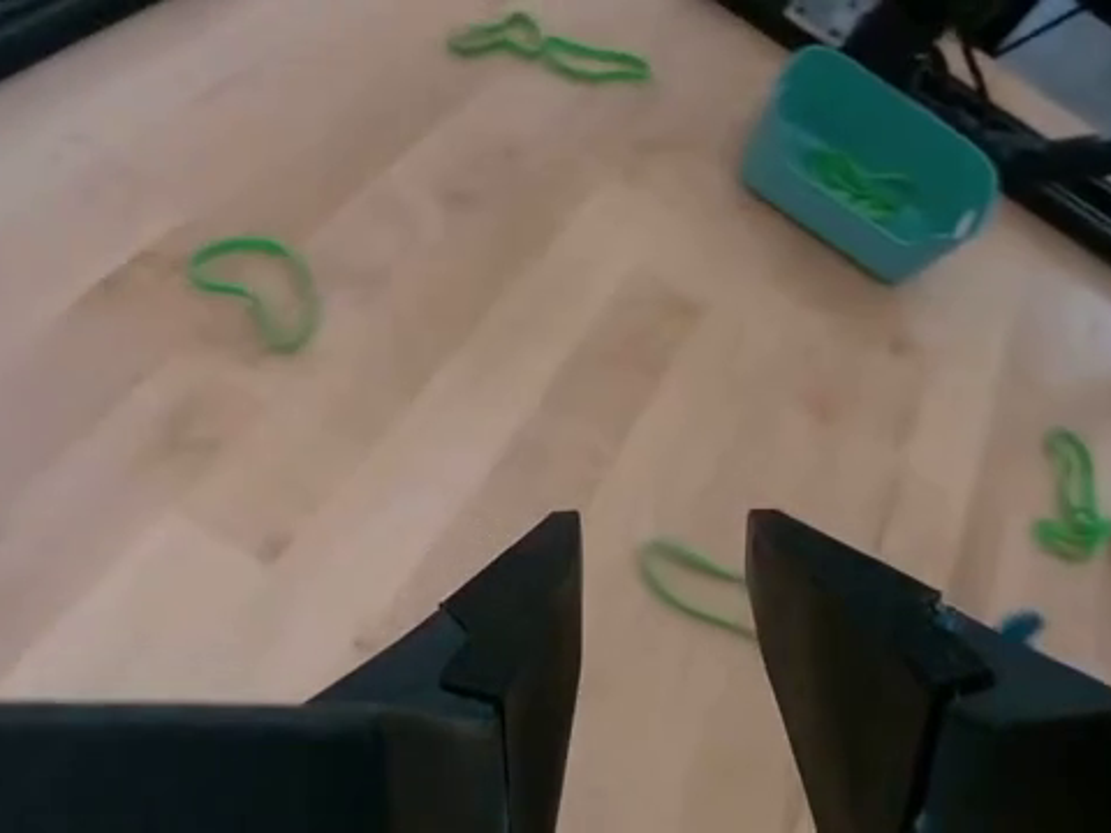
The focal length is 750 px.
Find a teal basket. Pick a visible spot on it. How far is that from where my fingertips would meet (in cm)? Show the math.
Where the fingertips would meet: at (661, 555), depth ≈ 11.0 cm
Teal basket: at (859, 163), depth ≈ 52.7 cm
Forward = object depth - fingertip depth = 52.7 - 11.0 = 41.7 cm
Right of the fingertips ≈ 17.9 cm
Down from the fingertips ≈ -20.3 cm
Distance = sqrt(forward^2 + right^2 + down^2) = sqrt(41.7^2 + 17.9^2 + (-20.3)^2) = 49.7 cm
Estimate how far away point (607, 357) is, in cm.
39.4
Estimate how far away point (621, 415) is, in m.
0.38
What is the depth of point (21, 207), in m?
0.33
